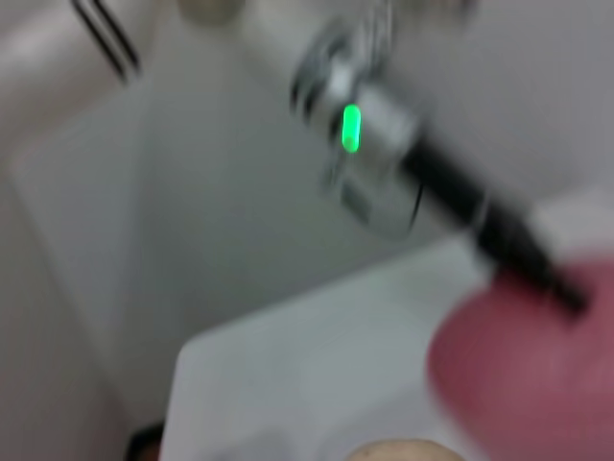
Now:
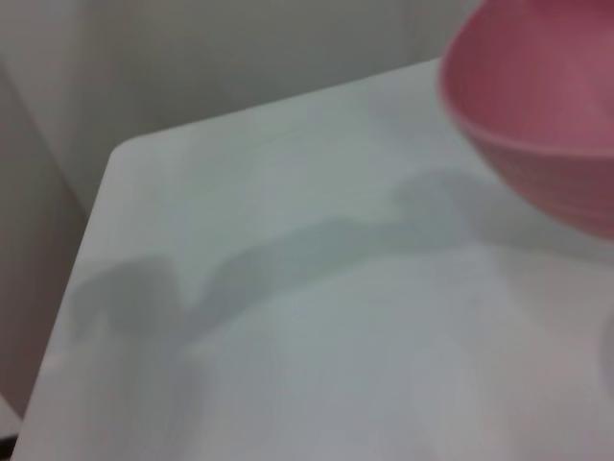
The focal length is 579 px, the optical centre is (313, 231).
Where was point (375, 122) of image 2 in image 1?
[392, 318]
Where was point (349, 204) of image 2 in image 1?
[381, 387]
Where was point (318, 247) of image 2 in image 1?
[361, 425]
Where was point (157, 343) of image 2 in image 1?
out of view
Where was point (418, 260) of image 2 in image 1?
[442, 428]
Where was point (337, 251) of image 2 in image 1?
[376, 427]
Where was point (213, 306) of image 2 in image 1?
out of view
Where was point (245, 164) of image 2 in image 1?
[292, 363]
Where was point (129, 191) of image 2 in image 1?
[199, 395]
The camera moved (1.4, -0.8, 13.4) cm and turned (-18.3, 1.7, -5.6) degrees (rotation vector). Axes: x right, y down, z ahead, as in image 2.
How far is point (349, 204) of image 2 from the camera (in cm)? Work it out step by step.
In image 1: (381, 387)
Lens distortion: small
Without the rotation = (381, 387) rotated by (18.3, -1.7, 5.6) degrees = (355, 203)
Parallax in x = 355 − 349 = 6 px, too small to triangulate
Depth ≈ 43.2 cm
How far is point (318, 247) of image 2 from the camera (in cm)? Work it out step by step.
In image 1: (361, 425)
Lens distortion: small
Without the rotation = (361, 425) rotated by (18.3, -1.7, 5.6) degrees = (332, 236)
Parallax in x = 332 − 318 = 14 px
Pixels from centre = 332 − 313 = 19 px
Depth = (focal length × move right − pixels from centre × move ahead) / parallax = (579 × 1.4 − 19 × 13.4) / 14 = (810.6 − 254.6) / 14 = 556 / 14 = 39.7 cm
